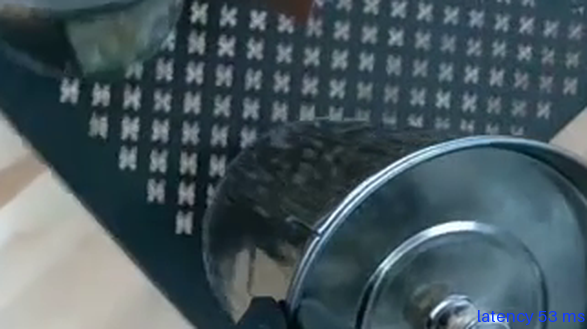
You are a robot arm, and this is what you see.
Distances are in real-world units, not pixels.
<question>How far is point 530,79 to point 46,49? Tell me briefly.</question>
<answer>Best guess: 19.6 centimetres.</answer>
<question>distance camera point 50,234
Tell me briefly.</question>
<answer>I'd say 34.0 centimetres.</answer>
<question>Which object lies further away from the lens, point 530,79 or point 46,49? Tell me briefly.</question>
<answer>Point 530,79, I'd say.</answer>
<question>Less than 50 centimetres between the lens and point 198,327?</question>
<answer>Yes.</answer>
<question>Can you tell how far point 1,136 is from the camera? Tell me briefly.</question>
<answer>Its depth is about 33.5 centimetres.</answer>
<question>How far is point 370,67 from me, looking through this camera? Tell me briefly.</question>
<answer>Close to 24.8 centimetres.</answer>
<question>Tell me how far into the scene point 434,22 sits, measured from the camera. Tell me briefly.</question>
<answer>About 25.8 centimetres from the camera.</answer>
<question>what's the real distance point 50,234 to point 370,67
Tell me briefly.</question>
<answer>I'd say 21.3 centimetres.</answer>
